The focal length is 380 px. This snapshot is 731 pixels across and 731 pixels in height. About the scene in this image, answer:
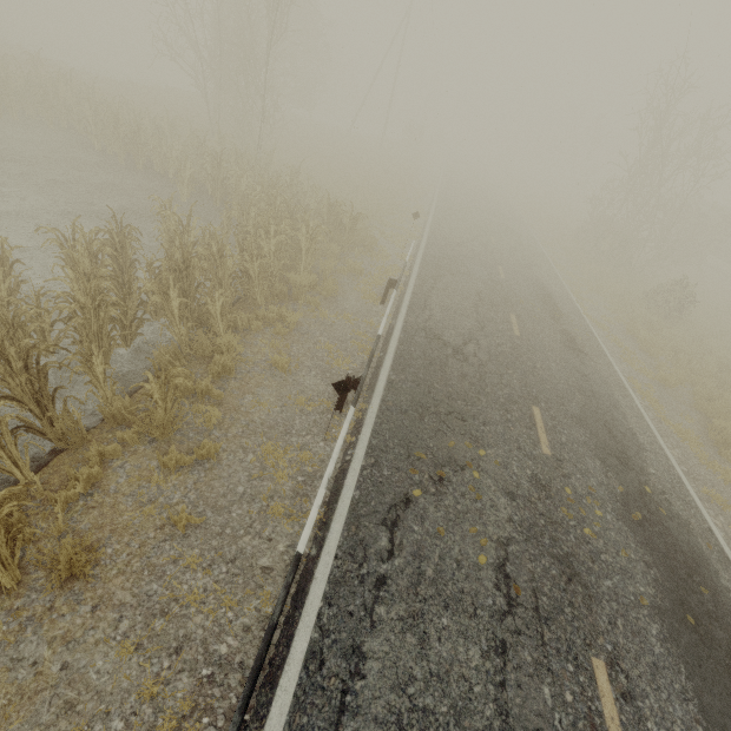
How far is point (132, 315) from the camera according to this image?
698 centimetres

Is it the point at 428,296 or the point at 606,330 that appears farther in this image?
the point at 606,330

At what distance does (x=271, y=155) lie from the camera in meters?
16.1

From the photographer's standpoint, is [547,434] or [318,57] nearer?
[547,434]

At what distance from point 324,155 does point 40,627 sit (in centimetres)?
2834

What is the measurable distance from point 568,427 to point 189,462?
788 centimetres

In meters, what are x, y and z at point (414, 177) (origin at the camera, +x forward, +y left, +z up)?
(30.05, -3.89, 14.95)

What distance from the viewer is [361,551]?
507 centimetres

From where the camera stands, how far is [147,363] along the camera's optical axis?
723cm

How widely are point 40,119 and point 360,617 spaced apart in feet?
74.5

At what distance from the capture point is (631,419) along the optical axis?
990 cm

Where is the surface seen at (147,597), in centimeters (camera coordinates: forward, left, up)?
(417, 240, -256)

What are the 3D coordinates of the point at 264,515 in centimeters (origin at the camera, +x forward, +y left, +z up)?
(527, 141, -210)

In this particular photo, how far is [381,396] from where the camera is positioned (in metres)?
7.75

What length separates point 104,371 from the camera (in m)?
5.86

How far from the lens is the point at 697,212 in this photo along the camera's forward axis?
28380mm

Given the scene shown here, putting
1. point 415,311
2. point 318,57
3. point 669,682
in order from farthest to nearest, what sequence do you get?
point 318,57 → point 415,311 → point 669,682

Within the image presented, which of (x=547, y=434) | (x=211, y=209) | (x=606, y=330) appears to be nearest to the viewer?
(x=547, y=434)

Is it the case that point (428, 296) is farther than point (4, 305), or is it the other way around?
point (428, 296)

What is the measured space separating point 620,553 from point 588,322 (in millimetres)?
11185
